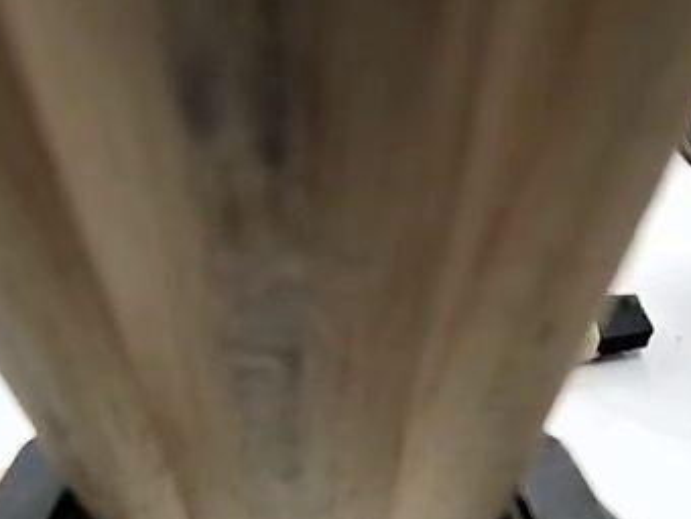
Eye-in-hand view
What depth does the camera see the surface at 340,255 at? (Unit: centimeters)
About 4.2 cm from the camera.
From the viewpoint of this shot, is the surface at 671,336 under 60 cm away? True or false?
true
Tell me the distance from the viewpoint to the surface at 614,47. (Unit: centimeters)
3.8 cm.
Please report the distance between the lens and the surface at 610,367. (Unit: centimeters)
That's 32.8 cm.
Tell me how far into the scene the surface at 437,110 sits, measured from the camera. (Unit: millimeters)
The camera is 39 mm from the surface at 437,110.
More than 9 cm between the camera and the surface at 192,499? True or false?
false
